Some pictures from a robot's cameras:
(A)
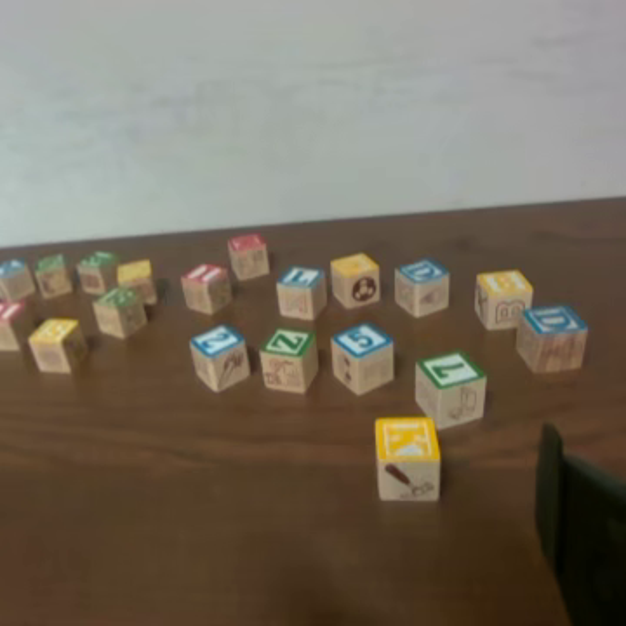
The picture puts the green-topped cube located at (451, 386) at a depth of 31.8 cm.
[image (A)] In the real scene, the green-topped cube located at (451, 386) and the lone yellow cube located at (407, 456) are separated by 6.0 cm, point to point.
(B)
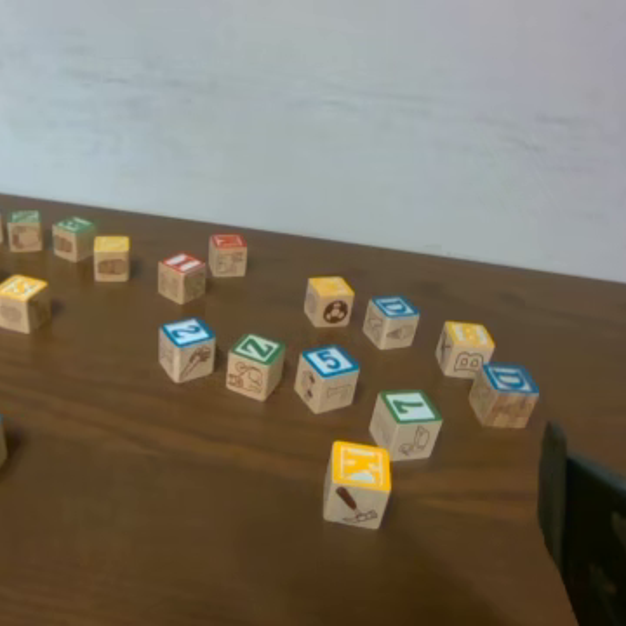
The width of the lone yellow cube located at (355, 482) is 3.2 cm.
